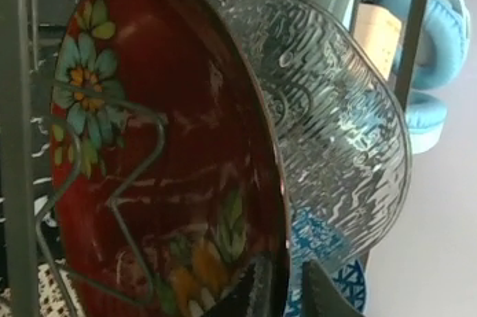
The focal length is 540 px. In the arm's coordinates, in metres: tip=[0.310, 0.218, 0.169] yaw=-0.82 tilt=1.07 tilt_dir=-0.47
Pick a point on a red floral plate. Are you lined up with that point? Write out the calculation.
Red floral plate: at (146, 43)
Where the gripper would land, going straight down: (223, 243)
Offset right in the picture ≈ 0.029 m, after correcting for the viewing angle (in raw pixels, the point is left of the landing spot)
Offset up in the picture ≈ 0.046 m
Picture right, in the arm's axes = (cos(yaw), sin(yaw)) = (cos(-0.82), sin(-0.82)) = (0.682, -0.731)
Picture up, in the arm's axes = (-sin(yaw), cos(yaw)) = (0.731, 0.682)
Move = offset right · picture right + offset up · picture up = 0.029 · (0.682, -0.731) + 0.046 · (0.731, 0.682) = (0.053, 0.010) m
Target = tip + move = (0.310, 0.218) + (0.053, 0.010) = (0.363, 0.228) m
Distance to move = √(0.053² + 0.010²) = 0.054 m
Lined up (within 0.02 m)? 0.054 ≥ 0.02, so no
